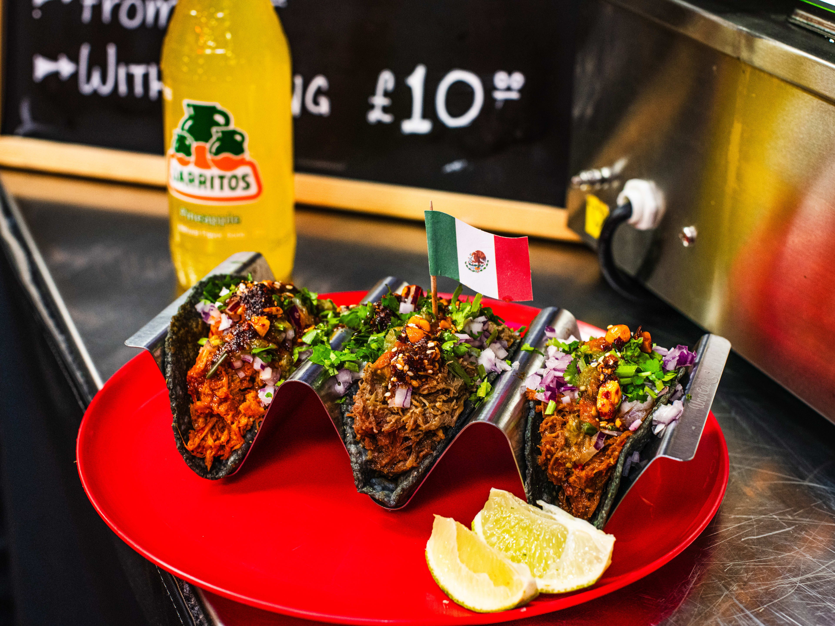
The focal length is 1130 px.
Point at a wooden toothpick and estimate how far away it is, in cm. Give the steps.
Pixel: (433, 283)
Endpoints: (431, 200), (436, 319)
Apparent size = √((436 - 431)² + (319 - 200)²) = 119 px
Actual size ≈ 4.0 cm
Distance from the camera = focal length × actual size / apparent size = 1130 × 4.0 / 119 = 38.0 cm
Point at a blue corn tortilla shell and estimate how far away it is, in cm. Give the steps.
Pixel: (179, 386)
Endpoints: (195, 285), (209, 478)
Apparent size = √((209 - 195)² + (478 - 285)²) = 194 px
Actual size ≈ 6.7 cm
Distance from the camera = focal length × actual size / apparent size = 1130 × 6.7 / 194 = 39.0 cm
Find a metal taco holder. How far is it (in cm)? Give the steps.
Pixel: (501, 394)
Endpoints: (138, 331), (705, 415)
Apparent size = √((705 - 138)² + (415 - 331)²) = 573 px
Actual size ≈ 19.0 cm
Distance from the camera = focal length × actual size / apparent size = 1130 × 19.0 / 573 = 37.5 cm
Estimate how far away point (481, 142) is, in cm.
59.4
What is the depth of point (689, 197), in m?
0.462
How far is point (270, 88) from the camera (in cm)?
49.6
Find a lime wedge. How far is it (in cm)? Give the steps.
Pixel: (544, 541)
Endpoints: (479, 511), (605, 569)
Apparent size = √((605 - 479)² + (569 - 511)²) = 139 px
Actual size ≈ 4.1 cm
Distance from the camera = focal length × actual size / apparent size = 1130 × 4.1 / 139 = 33.3 cm
